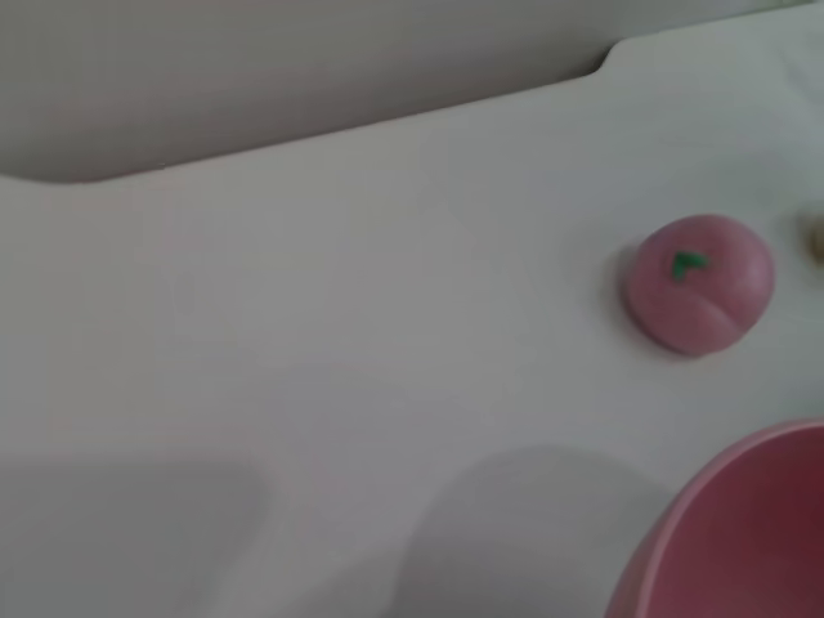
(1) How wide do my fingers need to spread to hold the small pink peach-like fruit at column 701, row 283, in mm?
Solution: About 65 mm, judging by the image.
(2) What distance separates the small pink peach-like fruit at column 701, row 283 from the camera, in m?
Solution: Approximately 0.347 m.
